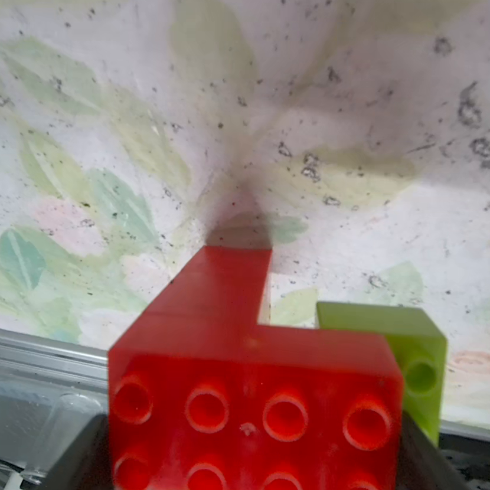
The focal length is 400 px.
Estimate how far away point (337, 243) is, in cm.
17.0
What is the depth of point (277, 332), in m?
0.097
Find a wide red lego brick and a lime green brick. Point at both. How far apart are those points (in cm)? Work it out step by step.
Wide red lego brick: pixel (255, 414), depth ~ 8.4 cm
Lime green brick: pixel (417, 343), depth ~ 10.9 cm
Gap in the image plane ~ 4.5 cm
Depth gap = 10.9 - 8.4 = 2.5 cm
Distance = sqrt(gap in the image plane**2 + depth gap**2) = sqrt(4.5**2 + 2.5**2) = 5.1 cm
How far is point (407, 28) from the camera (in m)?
0.107
